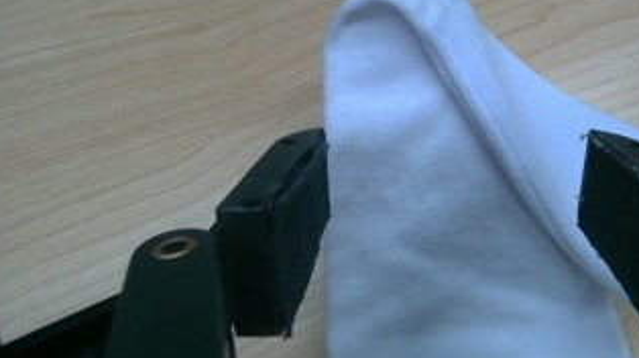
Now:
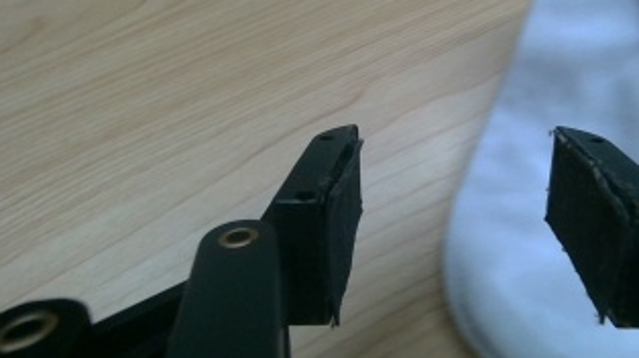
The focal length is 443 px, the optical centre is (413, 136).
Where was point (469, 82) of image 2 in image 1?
[632, 12]
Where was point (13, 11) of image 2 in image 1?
out of view
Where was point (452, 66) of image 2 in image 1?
[617, 0]
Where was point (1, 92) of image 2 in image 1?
[274, 3]
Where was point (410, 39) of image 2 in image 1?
out of view
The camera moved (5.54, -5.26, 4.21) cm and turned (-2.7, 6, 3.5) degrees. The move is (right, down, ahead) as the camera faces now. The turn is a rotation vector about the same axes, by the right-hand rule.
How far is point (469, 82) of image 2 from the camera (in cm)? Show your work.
Match in image 1: (632, 12)
Lens distortion: small
With the camera's turn undone = (632, 12) rotated by (2.7, -6, -3.5) degrees = (571, -16)
Parallax in x = 571 − 469 = 102 px
Pixels from centre = 571 − 413 = 158 px
Depth = (focal length × move right − pixels from centre × move ahead) ÷ parallax = (443 × 5.54 − 158 × 4.21) ÷ 102 = (2454.22 − 665.18) ÷ 102 = 1789.04 ÷ 102 = 17.5 cm
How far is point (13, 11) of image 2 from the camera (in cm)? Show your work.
Match in image 1: out of view, so can't triangulate
Depth ≈ 17.5 cm
